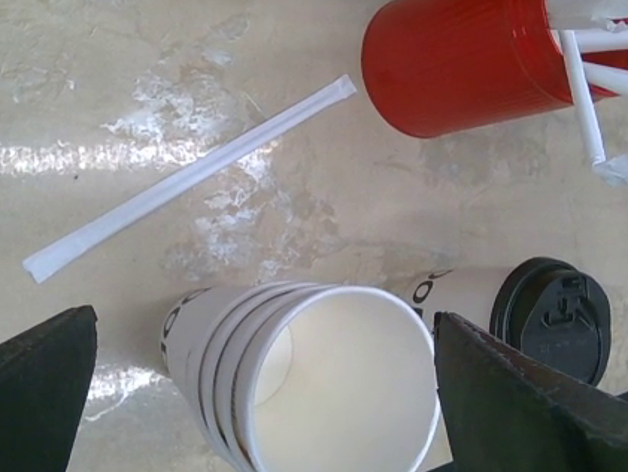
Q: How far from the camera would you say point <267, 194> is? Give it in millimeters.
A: 380 mm
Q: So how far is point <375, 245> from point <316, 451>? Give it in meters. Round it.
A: 0.19 m
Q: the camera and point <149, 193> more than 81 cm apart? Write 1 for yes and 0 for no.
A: 0
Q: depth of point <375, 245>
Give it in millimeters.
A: 423 mm
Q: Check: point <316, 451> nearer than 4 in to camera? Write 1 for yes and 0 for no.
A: 0
